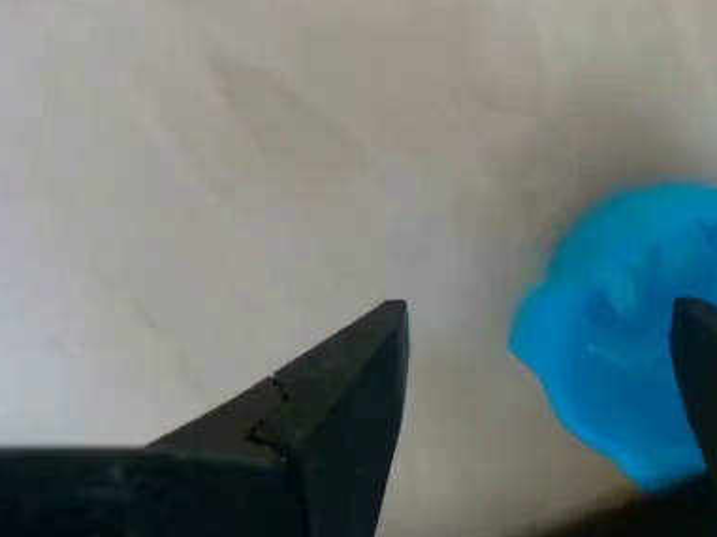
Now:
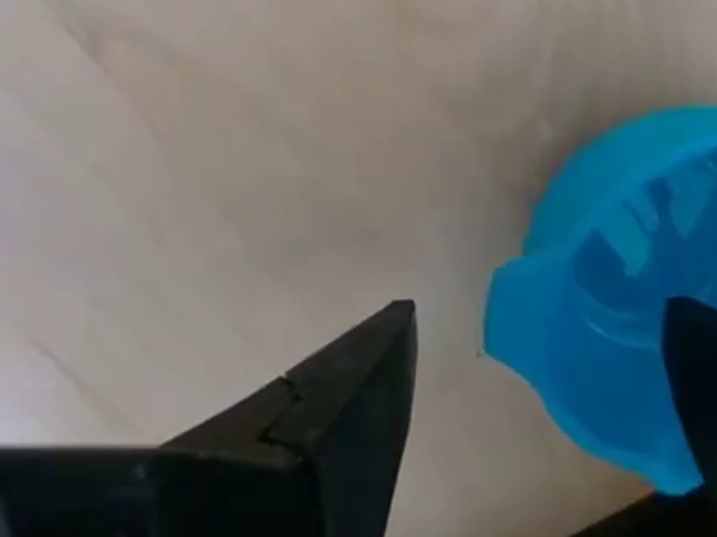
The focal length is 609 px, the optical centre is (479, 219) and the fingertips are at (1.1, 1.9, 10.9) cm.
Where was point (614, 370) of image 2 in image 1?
[605, 383]
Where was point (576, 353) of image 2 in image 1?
[583, 363]
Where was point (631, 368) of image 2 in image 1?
[618, 384]
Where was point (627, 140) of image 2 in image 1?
[640, 203]
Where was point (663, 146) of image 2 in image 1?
[666, 211]
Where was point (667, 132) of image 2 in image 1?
[671, 201]
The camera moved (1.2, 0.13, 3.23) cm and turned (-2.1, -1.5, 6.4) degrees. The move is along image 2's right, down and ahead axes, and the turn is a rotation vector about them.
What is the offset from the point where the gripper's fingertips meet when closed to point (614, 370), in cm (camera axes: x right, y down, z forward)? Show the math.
In image 1: (605, 383)
Lens distortion: small
Without the rotation = (605, 383) rotated by (2.1, 1.5, -6.4) degrees = (637, 344)
Disparity in y = 344 - 370 = -26 px
Pixels from centre = 344 - 219 = 125 px
Depth = (focal length * move down - pixels from centre * move ahead) / disparity = (609 * 0.13 - 125 * 3.23) / (-26) = (79.17 - 403.75) / (-26) = -324.58 / (-26) = 12.5 cm
Right of the camera = (x - centre x) * depth / focal length = (614 - 479) * 12.5 / 609 = 2.8 cm
Down from the camera = (y - centre y) * depth / focal length = (370 - 219) * 12.5 / 609 = 3.1 cm
Offset = (right, down, depth) - fingertips = (2.8, 3.1, 12.5) - (1.1, 1.9, 10.9) = (1.7, 1.2, 1.6) cm
Between the fingers? maybe
